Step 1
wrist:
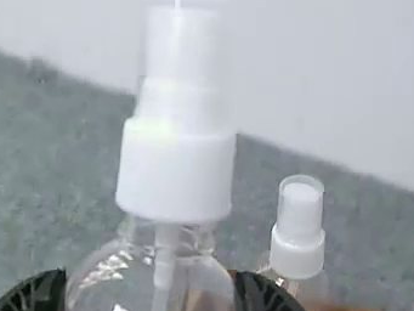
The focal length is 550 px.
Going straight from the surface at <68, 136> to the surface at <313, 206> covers 31 cm.
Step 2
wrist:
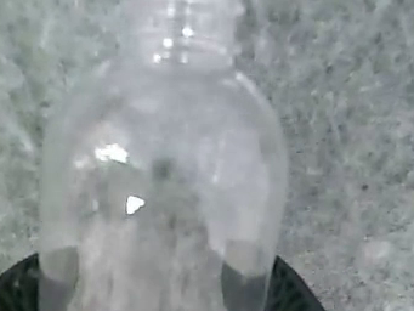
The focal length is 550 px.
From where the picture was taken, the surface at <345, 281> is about 15 cm away.
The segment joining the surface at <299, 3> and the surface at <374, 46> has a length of 2 cm.
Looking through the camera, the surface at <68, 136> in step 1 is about 49 cm away.
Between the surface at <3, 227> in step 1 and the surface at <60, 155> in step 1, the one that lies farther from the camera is the surface at <60, 155> in step 1.
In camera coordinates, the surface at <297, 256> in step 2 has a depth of 15 cm.
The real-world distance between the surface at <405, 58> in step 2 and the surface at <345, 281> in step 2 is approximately 6 cm.
